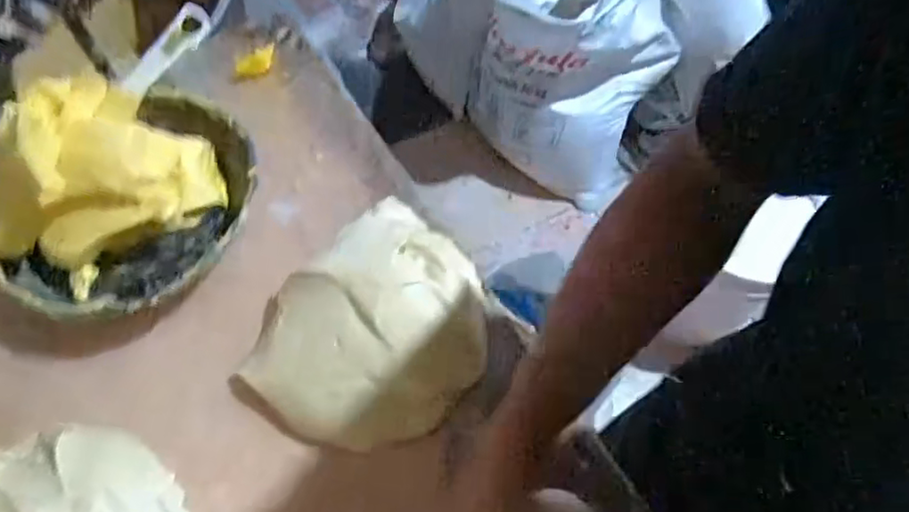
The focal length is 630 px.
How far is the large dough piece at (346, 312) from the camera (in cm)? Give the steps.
Edge pixels: (459, 250), (288, 427)
True size ≈ 22.0 cm
Size in the image = √((459 − 288)² + (427 − 250)²) = 246 px
Distance = focal length × true size / size in the image = 630 × 22.0 / 246 = 56.3 cm
